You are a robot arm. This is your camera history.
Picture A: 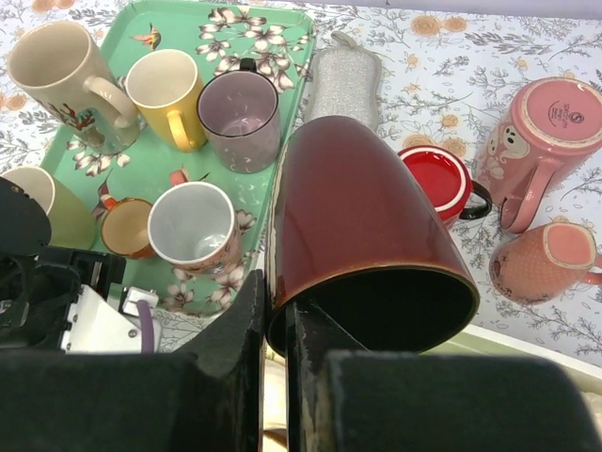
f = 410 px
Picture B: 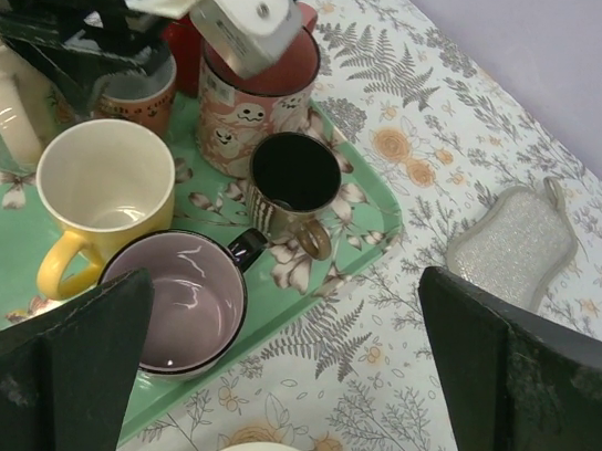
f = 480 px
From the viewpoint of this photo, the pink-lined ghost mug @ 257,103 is 33.0 centimetres away.
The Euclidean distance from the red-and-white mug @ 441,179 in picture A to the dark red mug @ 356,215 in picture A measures 30.3 centimetres.
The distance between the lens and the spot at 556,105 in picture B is 53.8 centimetres.
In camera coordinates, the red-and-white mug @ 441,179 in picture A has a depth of 39.5 centimetres.
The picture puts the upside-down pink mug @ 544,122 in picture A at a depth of 37.6 centimetres.
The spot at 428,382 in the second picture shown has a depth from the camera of 39.4 centimetres.
